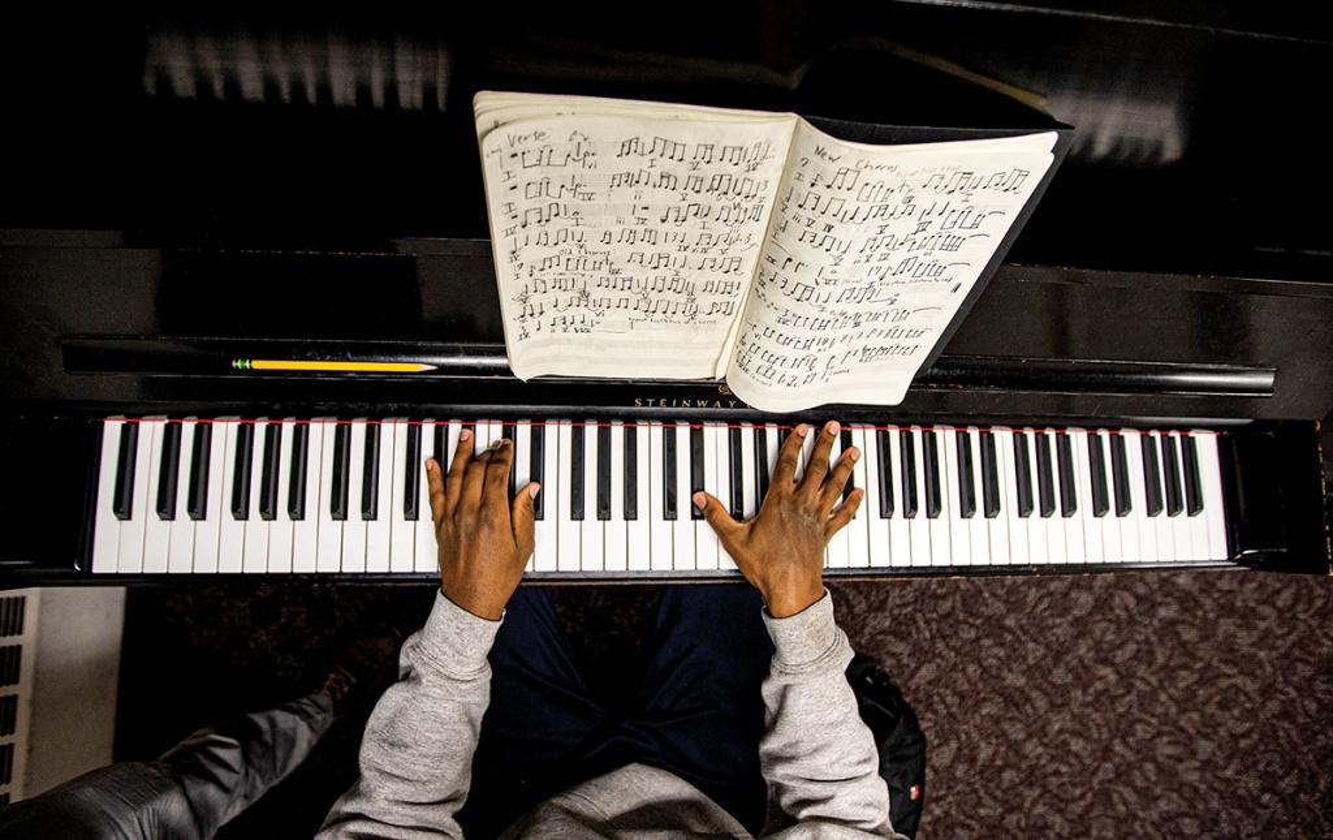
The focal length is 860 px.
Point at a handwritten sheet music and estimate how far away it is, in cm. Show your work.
Position in the image: (874, 262)
Edges: (742, 397), (1044, 133)
Apparent span = √((1044 − 742)² + (397 − 133)²) = 401 px
Actual span ≈ 30.9 cm
Distance from the camera = focal length × actual span ÷ apparent span = 860 × 30.9 ÷ 401 = 66.3 cm
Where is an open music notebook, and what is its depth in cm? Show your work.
Position in the image: (737, 244)
Edges: (494, 232), (997, 257)
Apparent span = √((997 − 494)² + (257 − 232)²) = 504 px
Actual span ≈ 37.9 cm
Distance from the camera = focal length × actual span ÷ apparent span = 860 × 37.9 ÷ 504 = 64.7 cm
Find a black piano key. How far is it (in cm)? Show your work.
Position in the image: (168, 470)
Edges: (165, 518), (172, 423)
Apparent span = √((172 − 165)² + (518 − 423)²) = 95 px
Actual span ≈ 9.7 cm
Distance from the camera = focal length × actual span ÷ apparent span = 860 × 9.7 ÷ 95 = 87.8 cm
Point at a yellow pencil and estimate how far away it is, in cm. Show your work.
Position in the image: (331, 367)
Edges: (232, 365), (432, 367)
Apparent span = √((432 − 232)² + (367 − 365)²) = 200 px
Actual span ≈ 18.9 cm
Distance from the camera = focal length × actual span ÷ apparent span = 860 × 18.9 ÷ 200 = 81.3 cm
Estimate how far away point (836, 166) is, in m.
0.575
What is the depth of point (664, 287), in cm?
69.6
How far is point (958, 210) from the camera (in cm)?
62.6
